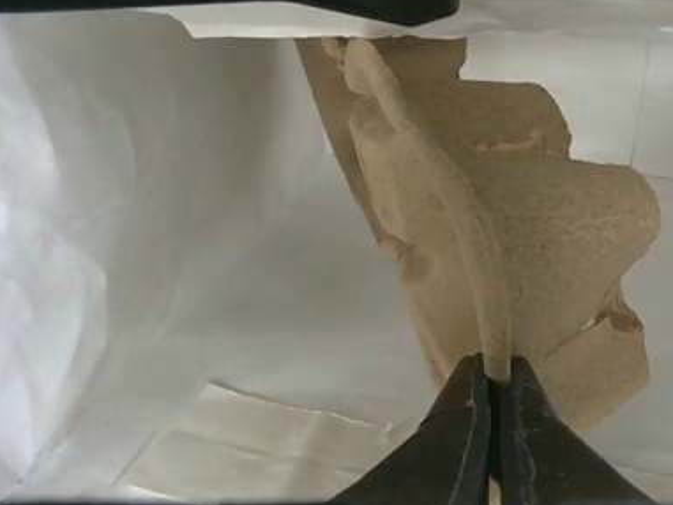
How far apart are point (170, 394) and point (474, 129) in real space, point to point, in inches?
The distance is about 5.3 in.
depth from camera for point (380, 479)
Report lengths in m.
Looks like 0.085 m.
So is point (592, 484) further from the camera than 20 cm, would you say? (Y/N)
N
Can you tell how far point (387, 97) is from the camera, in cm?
The camera is 15.2 cm from point (387, 97).
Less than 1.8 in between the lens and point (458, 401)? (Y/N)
N
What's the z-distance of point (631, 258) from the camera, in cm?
Looks like 14.3 cm.
